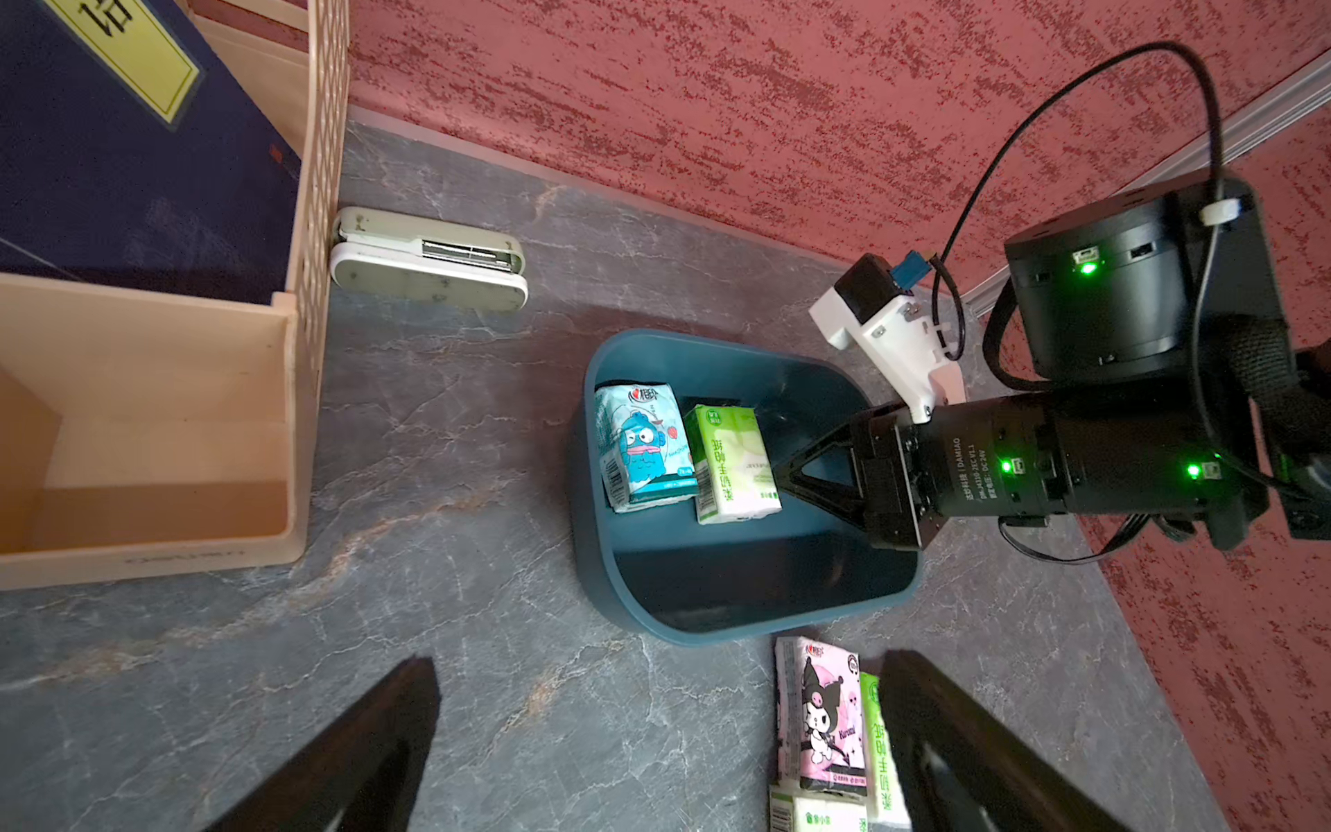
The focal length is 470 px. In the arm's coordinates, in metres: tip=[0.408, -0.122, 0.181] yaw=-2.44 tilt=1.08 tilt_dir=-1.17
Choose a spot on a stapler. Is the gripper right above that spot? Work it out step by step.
Stapler: at (428, 258)
Spot straight below the gripper: (488, 696)
Gap right in the picture ≈ -0.076 m
Gap up in the picture ≈ 0.203 m
Picture right, in the arm's axes = (cos(yaw), sin(yaw)) = (cos(-2.44), sin(-2.44)) = (-0.764, -0.645)
Picture up, in the arm's axes = (-sin(yaw), cos(yaw)) = (0.645, -0.764)
Move = gap right * picture right + gap up * picture up = -0.076 * (-0.764, -0.645) + 0.203 * (0.645, -0.764) = (0.189, -0.106) m
Goal = tip + move = (0.408, -0.122) + (0.189, -0.106) = (0.597, -0.228) m
Length of the move = sqrt(0.189^2 + (-0.106)^2) = 0.217 m
Lined up (within 0.02 m)? 0.217 >= 0.02, so no
